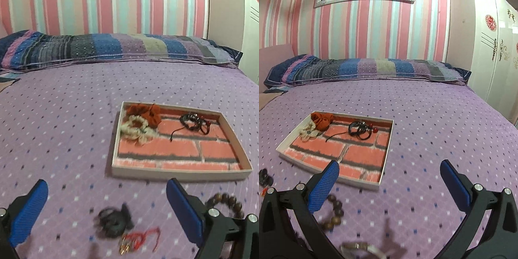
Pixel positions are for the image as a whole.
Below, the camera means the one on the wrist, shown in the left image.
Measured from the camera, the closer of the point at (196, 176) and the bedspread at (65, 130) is the point at (196, 176).
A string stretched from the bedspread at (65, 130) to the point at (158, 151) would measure 25.0 centimeters.
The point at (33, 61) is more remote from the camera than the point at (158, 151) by 46.7 centimeters.
